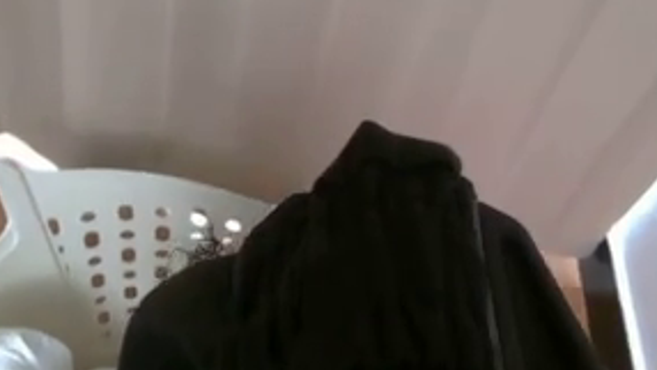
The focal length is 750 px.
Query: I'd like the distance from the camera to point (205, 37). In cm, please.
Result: 87.6
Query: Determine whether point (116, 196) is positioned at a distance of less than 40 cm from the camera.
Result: nope
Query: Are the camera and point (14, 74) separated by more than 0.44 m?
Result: yep
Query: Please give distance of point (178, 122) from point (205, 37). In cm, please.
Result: 15.2
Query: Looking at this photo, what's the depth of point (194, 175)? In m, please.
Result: 1.061
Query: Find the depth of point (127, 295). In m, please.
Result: 0.823
